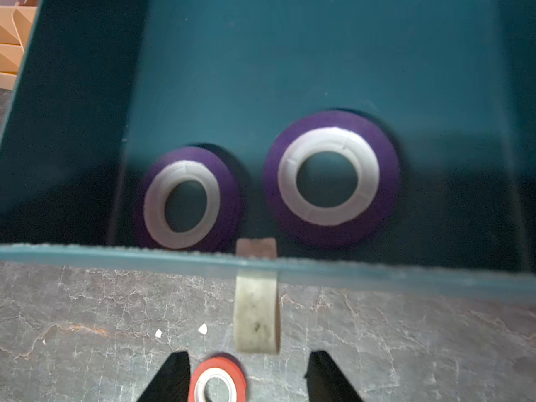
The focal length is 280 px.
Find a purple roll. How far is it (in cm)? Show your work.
Location: (341, 132)
Endpoints: (319, 246), (341, 111)
Apparent span = √((341 − 319)² + (246 − 111)²) = 137 px
Physical span ≈ 5.4 cm
Distance from the camera = focal length × physical span ÷ apparent span = 280 × 5.4 ÷ 137 = 11.0 cm
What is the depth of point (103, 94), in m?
0.139
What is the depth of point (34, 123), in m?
0.108
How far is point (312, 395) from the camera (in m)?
0.090
